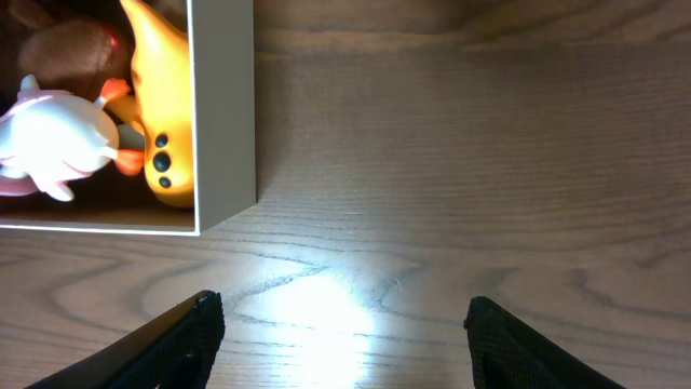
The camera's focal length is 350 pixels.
Query: depth check: the yellow toy at (162, 97) vs pixel (140, 305), which is farther
Result: pixel (140, 305)
Query: depth check: pixel (265, 104) vs the white toy at (54, 136), which is farther
Result: pixel (265, 104)
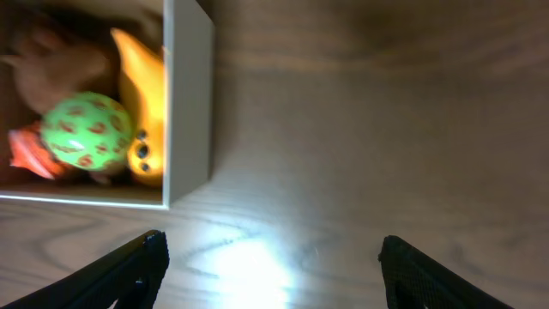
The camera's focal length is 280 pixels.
Query: depth check: pixel (405, 38) vs pixel (106, 104), which is farther
Result: pixel (405, 38)
Query: depth check: pixel (66, 111) vs the container at (190, 103), which is farther
Result: container at (190, 103)
